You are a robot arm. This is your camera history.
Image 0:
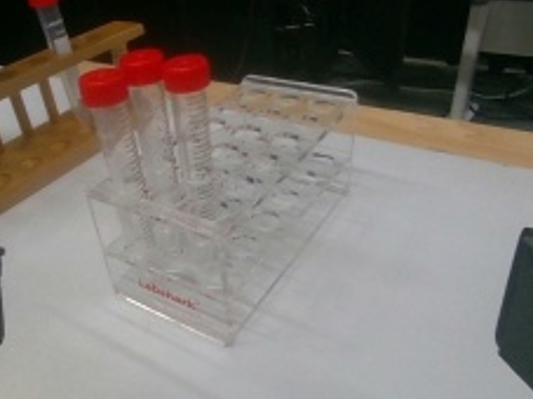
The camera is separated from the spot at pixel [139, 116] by 0.242 meters.
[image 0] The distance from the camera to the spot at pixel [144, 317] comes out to 0.269 meters.
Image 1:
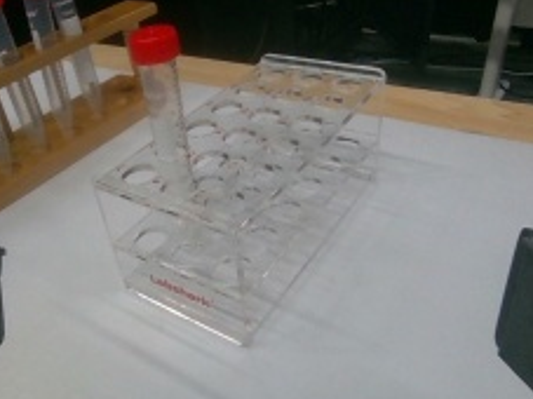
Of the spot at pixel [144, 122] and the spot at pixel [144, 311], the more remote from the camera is the spot at pixel [144, 122].
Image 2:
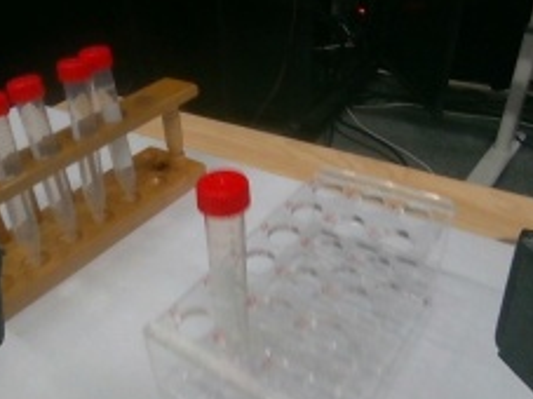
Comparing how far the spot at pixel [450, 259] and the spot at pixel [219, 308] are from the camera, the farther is the spot at pixel [450, 259].
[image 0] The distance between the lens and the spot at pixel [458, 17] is 2.086 meters.
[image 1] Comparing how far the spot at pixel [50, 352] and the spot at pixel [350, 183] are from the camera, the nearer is the spot at pixel [50, 352].
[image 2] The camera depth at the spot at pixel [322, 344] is 0.207 meters.
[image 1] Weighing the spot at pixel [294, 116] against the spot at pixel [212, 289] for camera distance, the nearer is the spot at pixel [212, 289].
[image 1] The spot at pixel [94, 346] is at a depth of 0.239 meters.
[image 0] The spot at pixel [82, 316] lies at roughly 0.270 meters from the camera.
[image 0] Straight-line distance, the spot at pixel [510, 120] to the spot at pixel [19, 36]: 1.543 meters.
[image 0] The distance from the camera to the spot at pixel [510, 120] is 1.766 meters.
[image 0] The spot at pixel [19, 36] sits 1.403 meters from the camera.
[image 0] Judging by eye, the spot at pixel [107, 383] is 0.234 meters from the camera.
